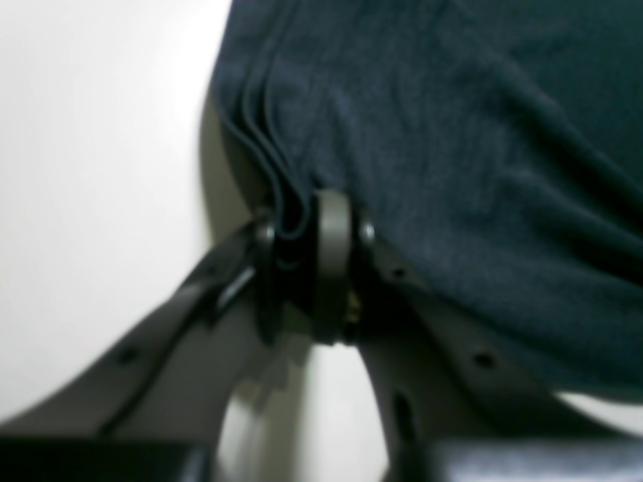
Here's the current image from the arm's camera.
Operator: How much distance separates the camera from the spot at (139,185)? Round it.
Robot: 12 cm.
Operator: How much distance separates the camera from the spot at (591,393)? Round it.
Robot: 16 cm.
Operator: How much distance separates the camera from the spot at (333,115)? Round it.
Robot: 13 cm.
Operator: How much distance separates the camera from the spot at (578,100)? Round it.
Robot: 16 cm.
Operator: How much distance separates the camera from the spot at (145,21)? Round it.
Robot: 12 cm.
